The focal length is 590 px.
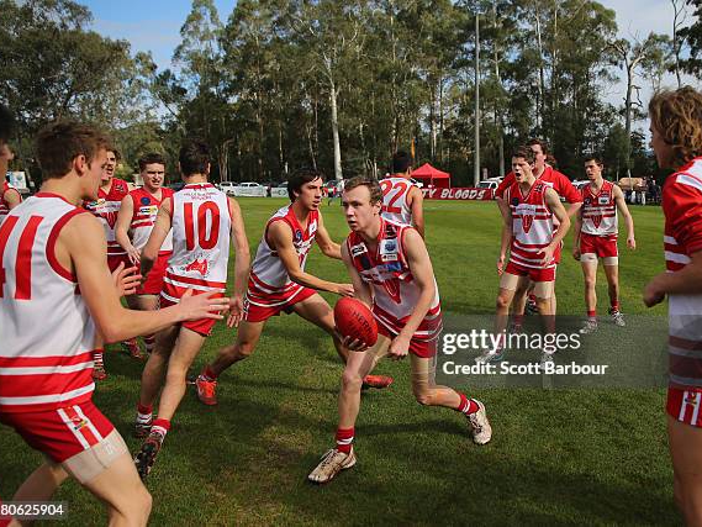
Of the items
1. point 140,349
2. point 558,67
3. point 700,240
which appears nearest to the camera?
point 700,240

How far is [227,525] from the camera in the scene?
3.62 meters

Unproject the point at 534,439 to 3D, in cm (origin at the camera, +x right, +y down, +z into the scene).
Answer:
(149, 143, 471)

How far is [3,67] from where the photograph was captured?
50382 millimetres

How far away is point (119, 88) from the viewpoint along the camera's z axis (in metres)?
54.7

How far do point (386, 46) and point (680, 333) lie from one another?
55070 millimetres

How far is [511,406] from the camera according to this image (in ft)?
17.8

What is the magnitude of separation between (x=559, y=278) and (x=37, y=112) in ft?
174

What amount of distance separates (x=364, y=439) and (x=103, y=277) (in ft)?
9.68

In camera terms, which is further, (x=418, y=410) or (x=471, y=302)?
(x=471, y=302)

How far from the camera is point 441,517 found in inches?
142

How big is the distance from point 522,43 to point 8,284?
5918 cm

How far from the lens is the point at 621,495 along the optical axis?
385 cm

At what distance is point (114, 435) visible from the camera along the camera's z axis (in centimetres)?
256

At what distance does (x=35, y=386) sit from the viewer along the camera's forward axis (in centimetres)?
244

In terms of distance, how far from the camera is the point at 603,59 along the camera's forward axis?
52178 millimetres

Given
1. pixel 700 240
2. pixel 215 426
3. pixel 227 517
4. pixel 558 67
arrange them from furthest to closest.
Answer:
pixel 558 67 > pixel 215 426 > pixel 227 517 > pixel 700 240

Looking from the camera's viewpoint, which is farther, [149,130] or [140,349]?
[149,130]

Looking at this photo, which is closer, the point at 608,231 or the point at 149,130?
the point at 608,231

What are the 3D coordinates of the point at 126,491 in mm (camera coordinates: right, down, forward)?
(-946, 961, 2484)

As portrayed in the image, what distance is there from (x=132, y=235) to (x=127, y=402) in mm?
2364

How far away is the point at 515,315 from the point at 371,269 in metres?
3.58

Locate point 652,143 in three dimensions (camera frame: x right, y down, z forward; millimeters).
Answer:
(1404, -558, 2711)
